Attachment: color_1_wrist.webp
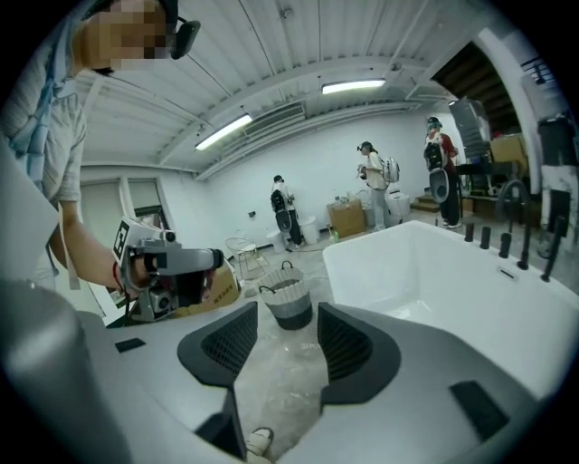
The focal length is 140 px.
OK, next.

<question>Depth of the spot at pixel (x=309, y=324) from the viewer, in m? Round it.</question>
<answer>1.0</answer>
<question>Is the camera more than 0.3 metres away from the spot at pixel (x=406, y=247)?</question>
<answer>Yep</answer>
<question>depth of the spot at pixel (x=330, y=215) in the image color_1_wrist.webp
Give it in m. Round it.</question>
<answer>3.0</answer>
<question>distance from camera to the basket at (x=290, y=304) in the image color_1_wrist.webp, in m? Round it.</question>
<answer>0.9</answer>
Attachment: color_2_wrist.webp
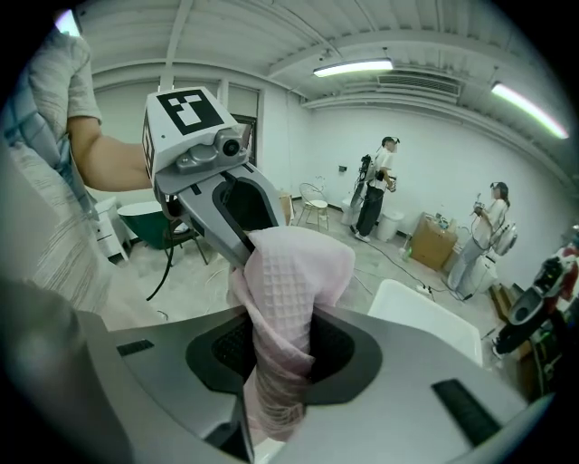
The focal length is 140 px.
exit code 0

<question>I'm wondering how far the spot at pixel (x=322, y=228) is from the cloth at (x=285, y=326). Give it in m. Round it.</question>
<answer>2.5</answer>
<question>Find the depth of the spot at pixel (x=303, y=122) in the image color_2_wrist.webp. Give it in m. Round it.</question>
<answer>2.9</answer>
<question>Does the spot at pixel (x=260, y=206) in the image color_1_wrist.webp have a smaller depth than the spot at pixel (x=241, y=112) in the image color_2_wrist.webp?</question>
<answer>Nope</answer>
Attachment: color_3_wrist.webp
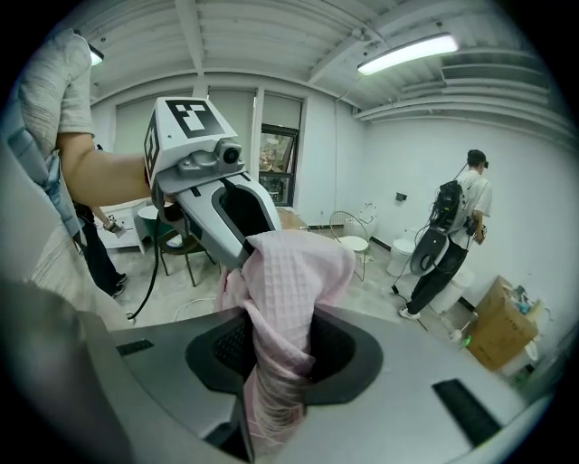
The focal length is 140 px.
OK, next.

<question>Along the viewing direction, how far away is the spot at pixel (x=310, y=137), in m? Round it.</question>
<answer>2.1</answer>
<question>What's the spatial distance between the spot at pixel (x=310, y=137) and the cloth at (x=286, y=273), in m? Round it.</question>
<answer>2.8</answer>
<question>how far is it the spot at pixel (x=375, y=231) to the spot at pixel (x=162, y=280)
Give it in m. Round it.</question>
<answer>3.7</answer>
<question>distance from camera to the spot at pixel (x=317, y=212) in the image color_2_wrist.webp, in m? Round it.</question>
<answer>3.0</answer>
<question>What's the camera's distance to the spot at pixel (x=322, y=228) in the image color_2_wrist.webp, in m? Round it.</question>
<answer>2.4</answer>
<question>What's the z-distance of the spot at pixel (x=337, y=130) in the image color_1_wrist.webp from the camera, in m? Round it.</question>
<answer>2.8</answer>
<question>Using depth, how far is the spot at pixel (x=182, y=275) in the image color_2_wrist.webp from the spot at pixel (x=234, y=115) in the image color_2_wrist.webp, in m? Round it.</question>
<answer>2.9</answer>
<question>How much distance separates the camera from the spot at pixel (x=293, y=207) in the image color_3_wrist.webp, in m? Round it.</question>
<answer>2.9</answer>
